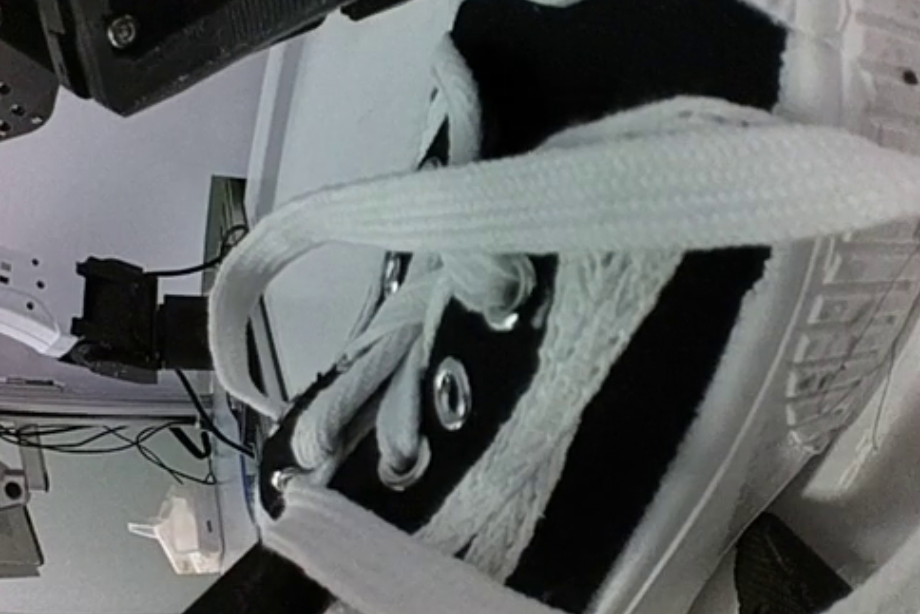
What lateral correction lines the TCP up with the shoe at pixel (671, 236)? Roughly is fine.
Right 1 centimetre.
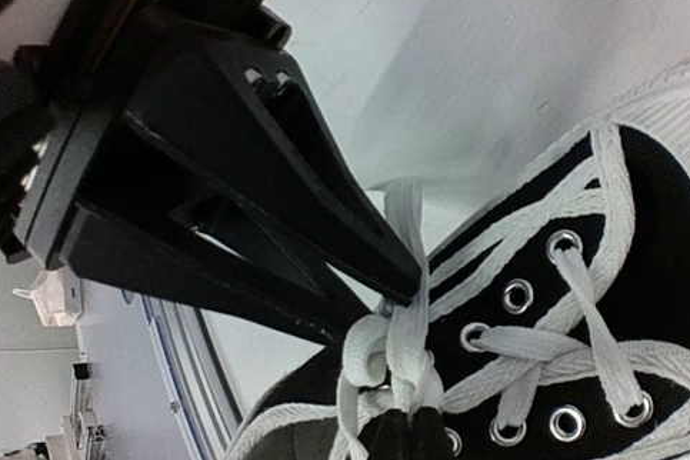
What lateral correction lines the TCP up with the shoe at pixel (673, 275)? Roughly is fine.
Right 5 centimetres.
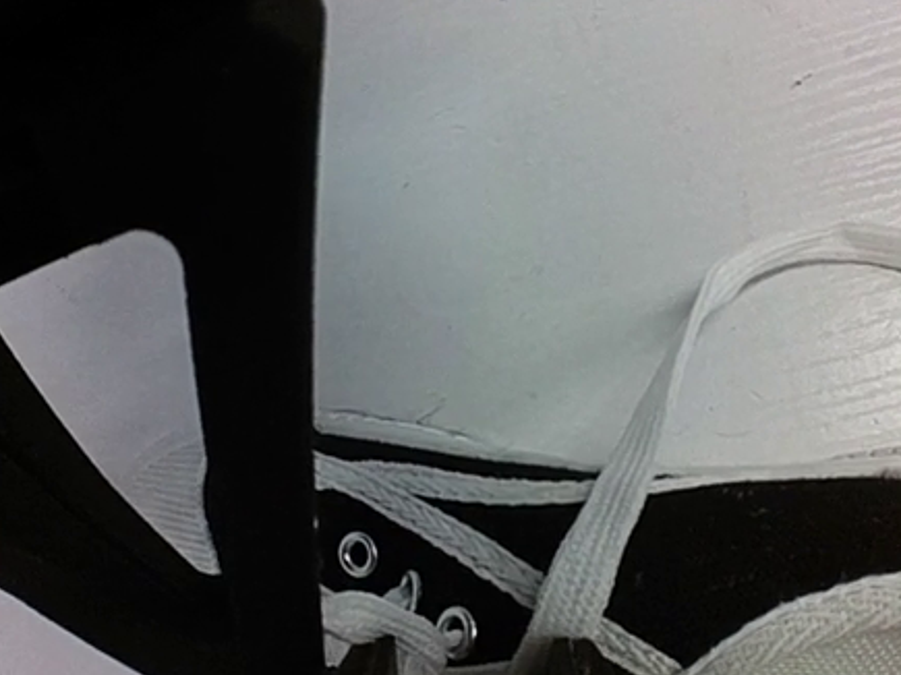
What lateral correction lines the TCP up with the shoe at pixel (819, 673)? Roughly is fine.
Right 6 centimetres.
